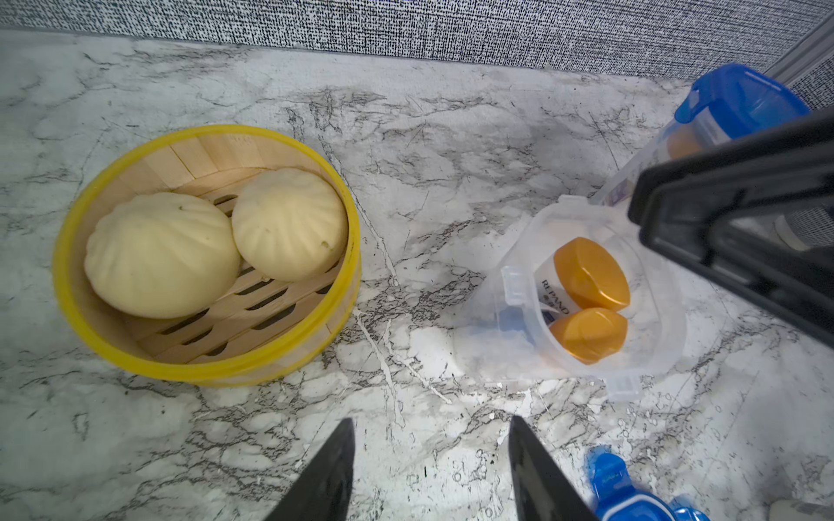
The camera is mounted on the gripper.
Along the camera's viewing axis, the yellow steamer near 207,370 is 14.8 cm out.
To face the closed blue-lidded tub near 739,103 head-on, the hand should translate 20.4 cm to the right and 9.1 cm up.
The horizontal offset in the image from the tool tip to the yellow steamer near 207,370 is 11.2 cm to the left.
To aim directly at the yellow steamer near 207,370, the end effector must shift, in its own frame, down.
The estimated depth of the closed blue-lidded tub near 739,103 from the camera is 19.0 cm.
